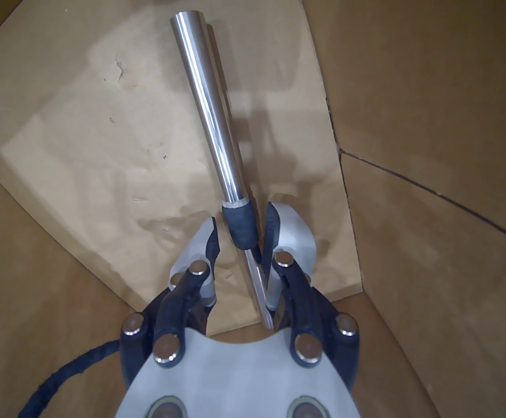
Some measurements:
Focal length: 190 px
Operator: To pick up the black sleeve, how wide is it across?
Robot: 1.8 centimeters
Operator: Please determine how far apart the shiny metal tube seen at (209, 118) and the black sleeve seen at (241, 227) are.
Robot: 6.7 centimeters
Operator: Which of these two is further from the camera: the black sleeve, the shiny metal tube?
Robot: the black sleeve
